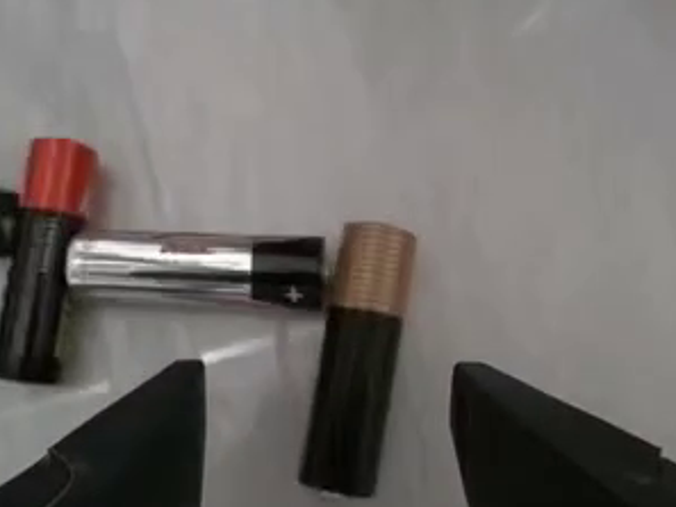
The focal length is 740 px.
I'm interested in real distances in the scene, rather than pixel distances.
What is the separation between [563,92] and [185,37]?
79 mm

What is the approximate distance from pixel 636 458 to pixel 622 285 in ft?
0.24

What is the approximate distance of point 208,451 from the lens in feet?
0.46

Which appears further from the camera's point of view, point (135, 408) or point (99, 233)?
point (99, 233)

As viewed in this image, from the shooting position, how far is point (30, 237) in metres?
0.14

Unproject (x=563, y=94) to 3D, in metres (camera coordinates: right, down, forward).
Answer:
(0.043, -0.031, 0.151)

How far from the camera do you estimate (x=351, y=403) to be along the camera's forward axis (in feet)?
0.42

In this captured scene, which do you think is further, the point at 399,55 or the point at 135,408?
the point at 399,55

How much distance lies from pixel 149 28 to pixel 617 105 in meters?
0.10

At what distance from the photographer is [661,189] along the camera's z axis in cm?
14.6

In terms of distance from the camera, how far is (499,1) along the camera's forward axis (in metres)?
0.16

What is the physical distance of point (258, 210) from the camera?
14.9 cm

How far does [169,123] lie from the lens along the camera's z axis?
155mm

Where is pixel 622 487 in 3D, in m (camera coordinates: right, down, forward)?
(0.025, 0.021, 0.069)

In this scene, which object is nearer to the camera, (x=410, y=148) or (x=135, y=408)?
(x=135, y=408)

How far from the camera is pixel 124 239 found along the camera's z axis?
136 millimetres

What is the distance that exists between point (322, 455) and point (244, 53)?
0.278 feet

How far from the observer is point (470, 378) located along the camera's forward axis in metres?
0.10

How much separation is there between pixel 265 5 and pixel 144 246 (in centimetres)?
6.1

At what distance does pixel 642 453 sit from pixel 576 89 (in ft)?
0.30

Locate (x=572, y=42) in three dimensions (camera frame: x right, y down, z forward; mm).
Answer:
(46, -42, 153)
